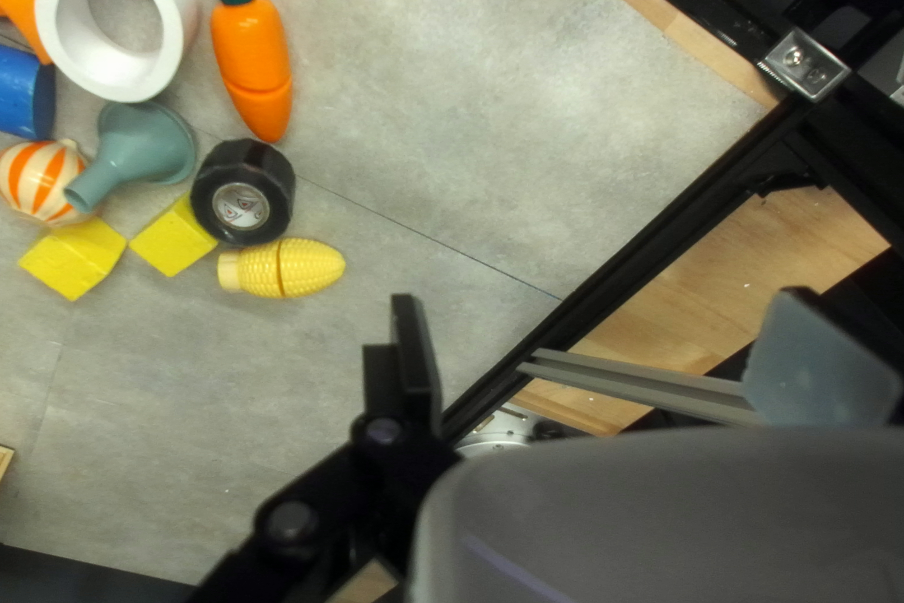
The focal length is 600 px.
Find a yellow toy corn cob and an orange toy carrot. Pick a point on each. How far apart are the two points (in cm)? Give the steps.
Yellow toy corn cob: pixel (290, 267), depth ≈ 36.7 cm
Orange toy carrot: pixel (264, 89), depth ≈ 29.2 cm
Offset across the image ≈ 8.1 cm
Depth offset = 36.7 − 29.2 = 7.5 cm
Distance = √(offset across the image² + depth offset²) = √(8.1² + 7.5²) = 11.0 cm
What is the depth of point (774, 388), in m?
0.14
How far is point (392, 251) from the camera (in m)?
0.40
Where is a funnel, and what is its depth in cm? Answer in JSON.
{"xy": [144, 135], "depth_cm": 32.2}
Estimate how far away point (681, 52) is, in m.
0.30
